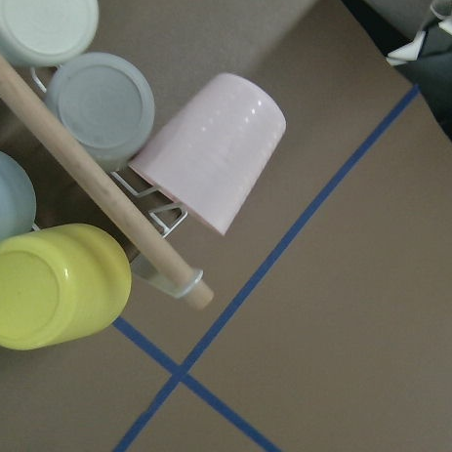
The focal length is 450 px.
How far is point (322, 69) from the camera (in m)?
0.471
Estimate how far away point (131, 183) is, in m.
0.398
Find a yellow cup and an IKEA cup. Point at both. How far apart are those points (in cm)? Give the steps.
Yellow cup: at (50, 286), depth: about 22.2 cm
IKEA cup: at (100, 95), depth: about 23.6 cm
Gap across the image: about 10.0 cm
Depth gap = 23.6 - 22.2 = 1.4 cm
Distance = sqrt(gap across the image^2 + depth gap^2) = sqrt(10.0^2 + 1.4^2) = 10.1 cm
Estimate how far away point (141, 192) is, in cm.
39.9
